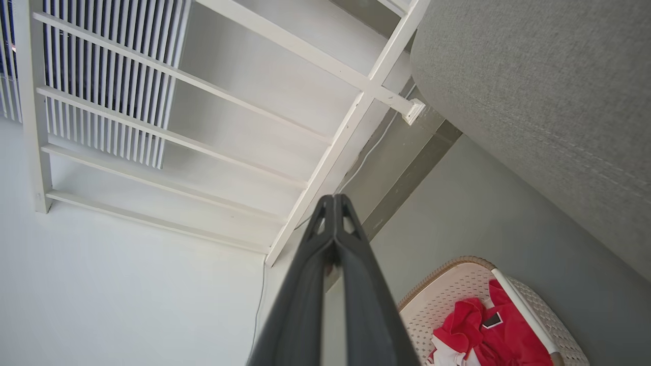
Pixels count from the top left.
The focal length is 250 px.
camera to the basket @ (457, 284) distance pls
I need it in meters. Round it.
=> 0.43
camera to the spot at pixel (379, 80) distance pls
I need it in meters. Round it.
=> 0.71
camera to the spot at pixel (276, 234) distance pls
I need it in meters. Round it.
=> 1.14
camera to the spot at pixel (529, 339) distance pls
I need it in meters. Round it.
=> 0.32
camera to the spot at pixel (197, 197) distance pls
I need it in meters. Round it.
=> 0.88
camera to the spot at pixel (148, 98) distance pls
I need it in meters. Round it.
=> 0.73
